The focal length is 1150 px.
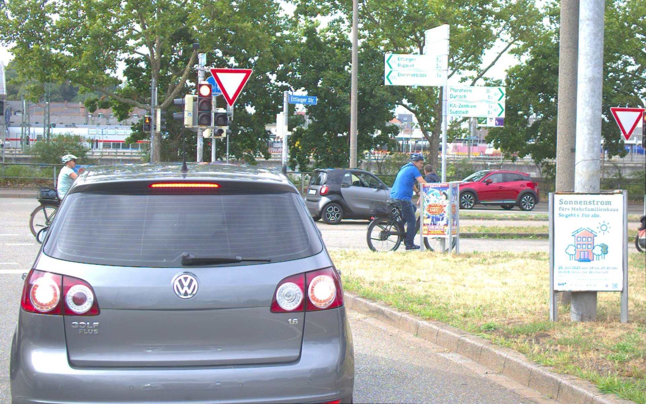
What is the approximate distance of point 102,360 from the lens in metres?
5.32

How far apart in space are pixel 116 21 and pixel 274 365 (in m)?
39.7

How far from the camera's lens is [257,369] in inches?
212

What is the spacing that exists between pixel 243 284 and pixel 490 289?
8.57 m

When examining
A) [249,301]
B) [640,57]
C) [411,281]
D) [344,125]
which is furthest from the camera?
[640,57]

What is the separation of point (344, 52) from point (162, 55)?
7.37m

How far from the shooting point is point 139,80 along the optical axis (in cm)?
4719

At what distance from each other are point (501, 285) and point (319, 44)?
34493 mm

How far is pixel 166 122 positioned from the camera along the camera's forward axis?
1767 inches

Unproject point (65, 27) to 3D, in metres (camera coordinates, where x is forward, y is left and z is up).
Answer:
(42.72, 9.48, 6.27)

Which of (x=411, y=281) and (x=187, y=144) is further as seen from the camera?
(x=187, y=144)

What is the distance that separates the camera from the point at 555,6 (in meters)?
47.5

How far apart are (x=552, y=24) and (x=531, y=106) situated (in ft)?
16.4

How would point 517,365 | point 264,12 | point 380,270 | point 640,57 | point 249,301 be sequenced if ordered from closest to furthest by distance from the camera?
1. point 249,301
2. point 517,365
3. point 380,270
4. point 264,12
5. point 640,57

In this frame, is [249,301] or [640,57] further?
[640,57]

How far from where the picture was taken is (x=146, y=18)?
152ft

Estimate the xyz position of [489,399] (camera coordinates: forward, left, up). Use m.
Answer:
(7.73, -1.13, -1.34)

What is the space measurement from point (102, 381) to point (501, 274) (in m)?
10.9

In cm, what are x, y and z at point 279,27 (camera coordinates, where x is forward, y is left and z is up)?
(4500, 162, 662)

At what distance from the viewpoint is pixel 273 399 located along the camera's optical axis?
539 cm

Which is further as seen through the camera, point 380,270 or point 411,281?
point 380,270

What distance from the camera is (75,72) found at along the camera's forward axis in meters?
42.7

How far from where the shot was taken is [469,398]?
7.88 meters
